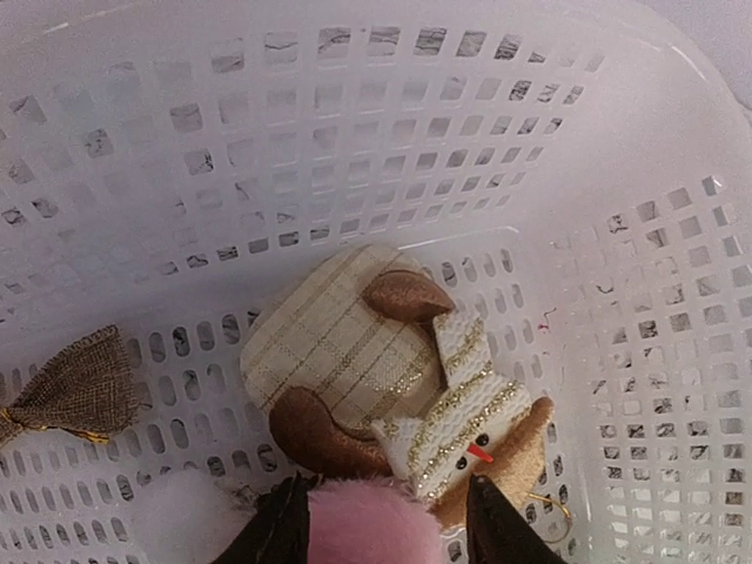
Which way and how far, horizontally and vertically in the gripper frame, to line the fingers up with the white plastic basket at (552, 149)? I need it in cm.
right: 5.8 centimeters, up: 8.0 centimeters
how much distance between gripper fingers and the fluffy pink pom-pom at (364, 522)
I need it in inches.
0.5 inches
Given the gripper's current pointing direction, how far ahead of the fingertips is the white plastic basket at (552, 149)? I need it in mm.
71 millimeters
